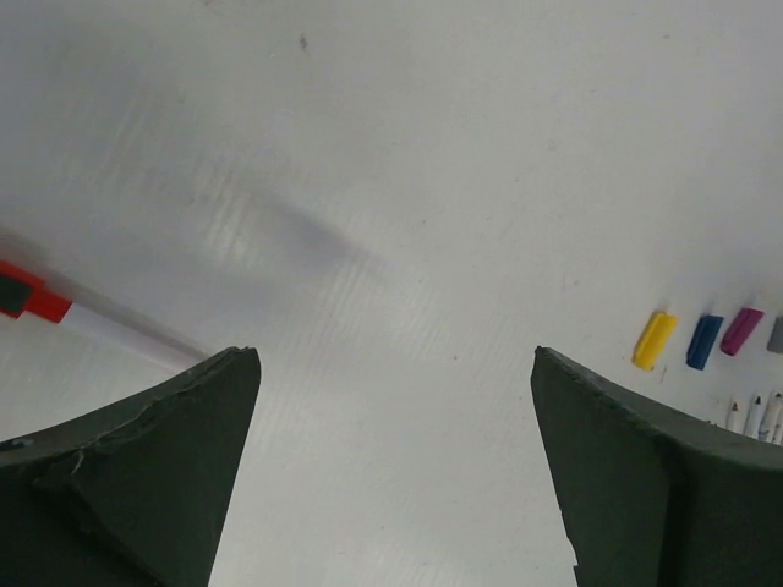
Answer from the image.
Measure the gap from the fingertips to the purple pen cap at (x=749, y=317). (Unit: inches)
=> 13.8 inches.
